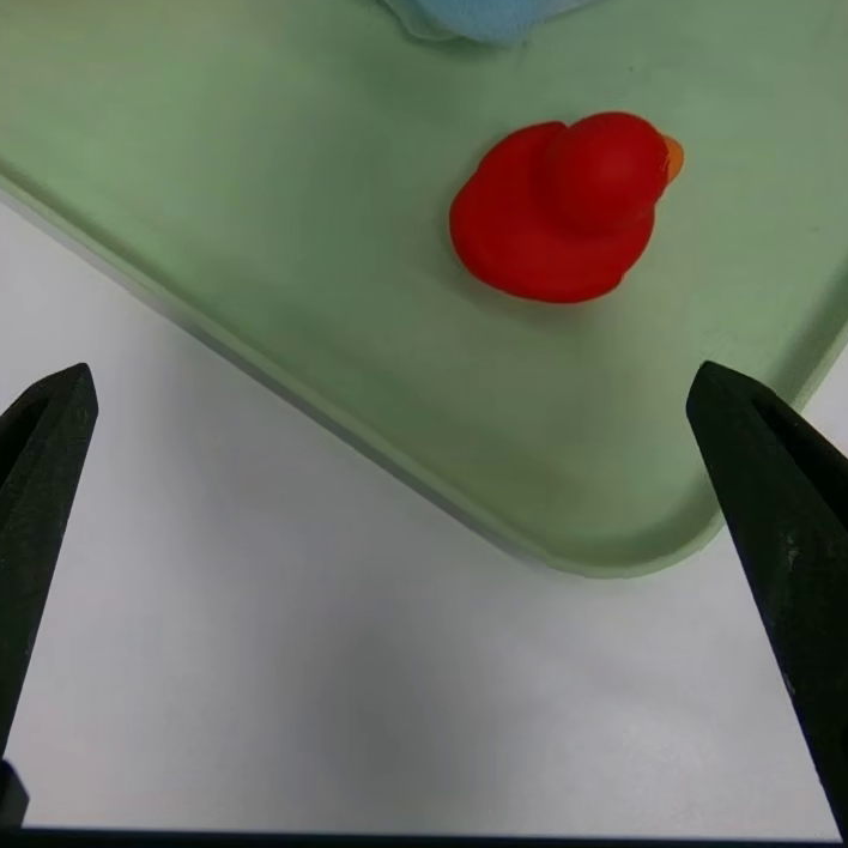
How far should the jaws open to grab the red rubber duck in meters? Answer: In reality, the red rubber duck is 0.045 metres wide.
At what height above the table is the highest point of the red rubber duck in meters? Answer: The top of the red rubber duck is 0.042 metres above the table.
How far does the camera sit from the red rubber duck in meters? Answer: The estimated depth of the red rubber duck from the camera is 0.180 metres.
